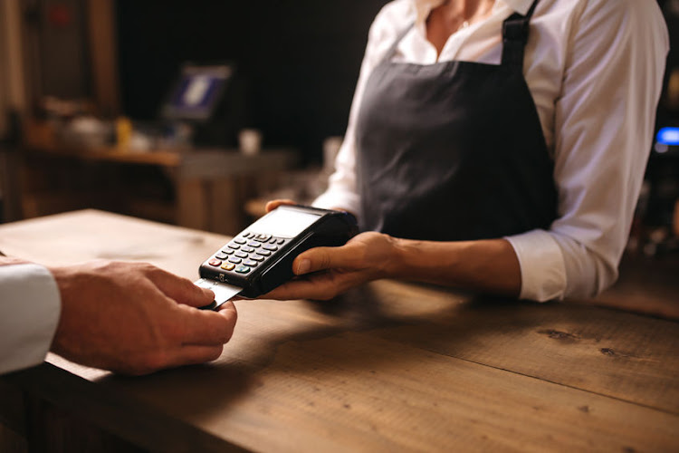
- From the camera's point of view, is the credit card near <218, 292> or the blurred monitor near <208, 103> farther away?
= blurred monitor
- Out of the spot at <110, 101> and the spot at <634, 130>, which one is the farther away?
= spot at <110, 101>
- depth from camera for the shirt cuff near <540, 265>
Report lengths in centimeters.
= 93.5
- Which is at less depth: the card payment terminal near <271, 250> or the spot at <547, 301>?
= card payment terminal near <271, 250>
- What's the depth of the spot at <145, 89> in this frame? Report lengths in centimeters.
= 332.4
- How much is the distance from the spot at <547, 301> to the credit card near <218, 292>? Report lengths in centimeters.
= 39.8
